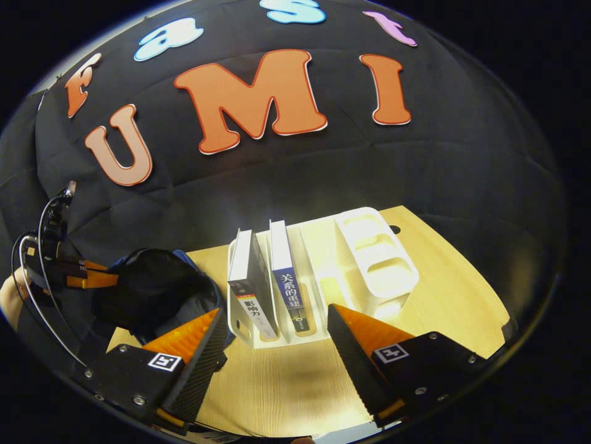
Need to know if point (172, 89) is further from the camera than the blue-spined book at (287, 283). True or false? True
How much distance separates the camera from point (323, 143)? 22.1 inches
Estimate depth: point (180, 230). 26.7 inches
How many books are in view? Two
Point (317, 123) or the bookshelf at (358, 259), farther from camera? Point (317, 123)
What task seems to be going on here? Organizing books in a white holder
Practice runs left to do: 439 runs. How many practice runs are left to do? There are 439 runs left to do.
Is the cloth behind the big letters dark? Yes, it is
